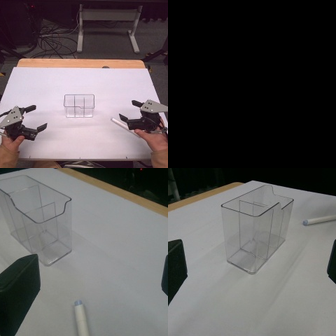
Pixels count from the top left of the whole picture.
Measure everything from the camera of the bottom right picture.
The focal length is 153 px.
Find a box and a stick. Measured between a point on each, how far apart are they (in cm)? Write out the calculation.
Box: pixel (257, 231), depth: about 19.8 cm
Stick: pixel (327, 218), depth: about 38.4 cm
Offset across the image: about 20.2 cm
Depth offset = 38.4 - 19.8 = 18.6 cm
Distance = sqrt(offset across the image^2 + depth offset^2) = sqrt(20.2^2 + 18.6^2) = 27.5 cm
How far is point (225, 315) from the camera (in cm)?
19.3
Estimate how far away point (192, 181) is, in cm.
234.0
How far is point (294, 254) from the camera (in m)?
0.290
